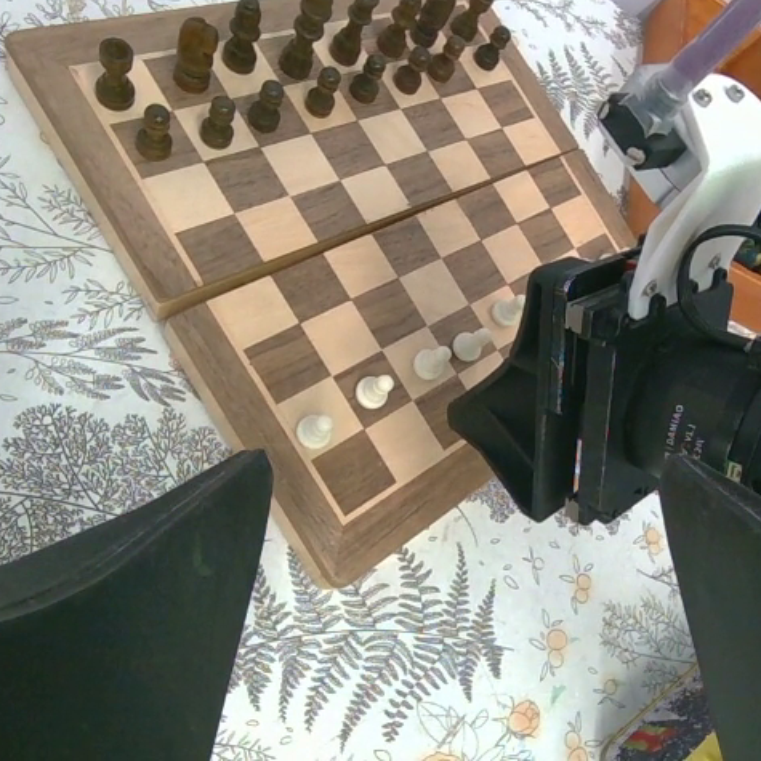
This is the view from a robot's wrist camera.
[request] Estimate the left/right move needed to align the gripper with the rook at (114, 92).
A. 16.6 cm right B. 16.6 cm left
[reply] B
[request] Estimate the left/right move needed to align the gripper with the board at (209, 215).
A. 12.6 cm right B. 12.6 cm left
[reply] B
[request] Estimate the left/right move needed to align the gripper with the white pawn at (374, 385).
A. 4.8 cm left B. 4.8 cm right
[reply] A
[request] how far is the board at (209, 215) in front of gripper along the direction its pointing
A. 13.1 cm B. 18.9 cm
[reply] B
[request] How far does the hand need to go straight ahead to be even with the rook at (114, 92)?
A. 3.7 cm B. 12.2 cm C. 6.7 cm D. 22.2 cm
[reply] D
